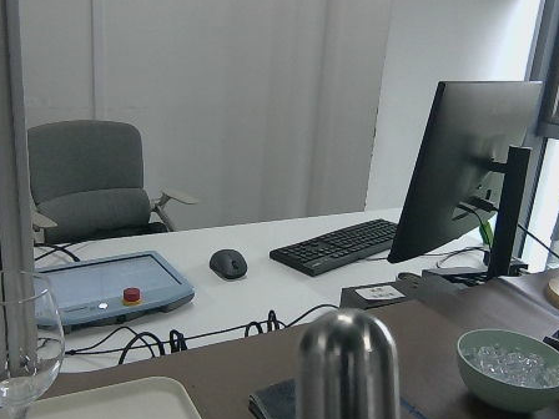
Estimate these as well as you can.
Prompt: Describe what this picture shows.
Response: An office desk holds a keyboard, a mouse and a monitor, with a grey chair behind it and a brown surface in front bearing a green bowl and a pale tray.

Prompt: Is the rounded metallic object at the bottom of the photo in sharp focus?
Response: No, it looks blurry.

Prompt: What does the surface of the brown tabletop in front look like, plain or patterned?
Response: Plain brown

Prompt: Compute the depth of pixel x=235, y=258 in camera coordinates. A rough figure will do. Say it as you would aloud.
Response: one thousand two hundred fifty-one millimetres

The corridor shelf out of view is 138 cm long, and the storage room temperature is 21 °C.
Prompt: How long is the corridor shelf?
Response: The corridor shelf is 138 cm long.

